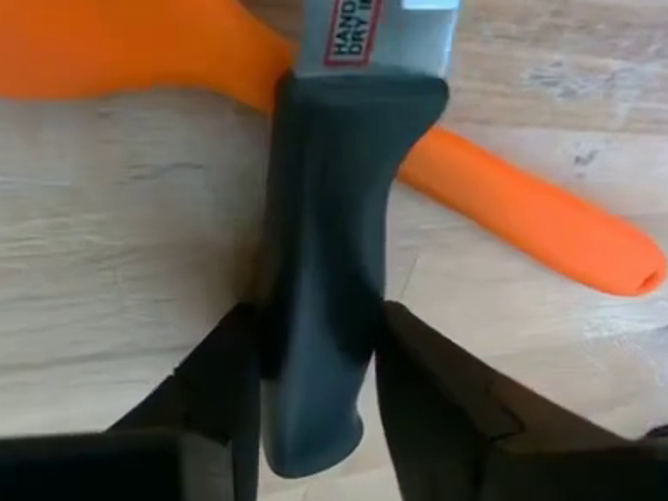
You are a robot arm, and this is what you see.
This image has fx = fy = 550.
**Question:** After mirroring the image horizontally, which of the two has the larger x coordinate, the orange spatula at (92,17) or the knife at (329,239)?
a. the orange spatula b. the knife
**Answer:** a

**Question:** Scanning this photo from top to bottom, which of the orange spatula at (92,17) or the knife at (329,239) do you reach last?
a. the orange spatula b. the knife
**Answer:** b

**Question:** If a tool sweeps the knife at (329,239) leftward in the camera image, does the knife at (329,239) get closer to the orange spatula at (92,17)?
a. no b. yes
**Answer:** b

